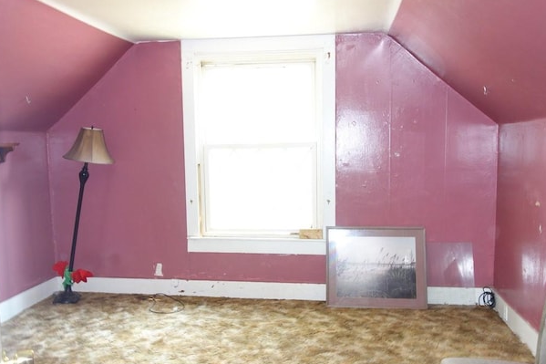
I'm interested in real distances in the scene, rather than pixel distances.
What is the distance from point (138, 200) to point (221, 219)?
0.71 m

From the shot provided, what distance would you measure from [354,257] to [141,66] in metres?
2.26

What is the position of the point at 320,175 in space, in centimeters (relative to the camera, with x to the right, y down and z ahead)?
(37, -5, 357)

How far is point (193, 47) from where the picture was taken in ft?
11.8

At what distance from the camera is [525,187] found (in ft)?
9.20

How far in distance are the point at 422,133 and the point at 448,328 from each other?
1.40 m

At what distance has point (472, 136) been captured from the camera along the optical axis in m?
3.37

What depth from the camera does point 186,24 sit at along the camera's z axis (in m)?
3.10

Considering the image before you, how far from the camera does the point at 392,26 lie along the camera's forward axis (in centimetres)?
305

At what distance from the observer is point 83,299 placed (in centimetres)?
373

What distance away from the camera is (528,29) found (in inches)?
67.9

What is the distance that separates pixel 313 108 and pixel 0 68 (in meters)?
2.09

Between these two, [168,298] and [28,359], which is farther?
[168,298]

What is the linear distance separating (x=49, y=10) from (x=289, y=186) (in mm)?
2002

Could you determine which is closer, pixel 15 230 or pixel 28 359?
pixel 28 359

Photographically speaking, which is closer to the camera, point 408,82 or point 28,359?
point 28,359

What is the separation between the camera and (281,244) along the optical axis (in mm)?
3650

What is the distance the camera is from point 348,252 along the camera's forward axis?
3.54m

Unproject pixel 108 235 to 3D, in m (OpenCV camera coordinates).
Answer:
(-1.39, 0.45, 3.87)

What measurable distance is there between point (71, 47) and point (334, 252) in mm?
2357

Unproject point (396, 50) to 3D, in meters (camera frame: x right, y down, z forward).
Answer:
(0.92, -0.98, 3.39)
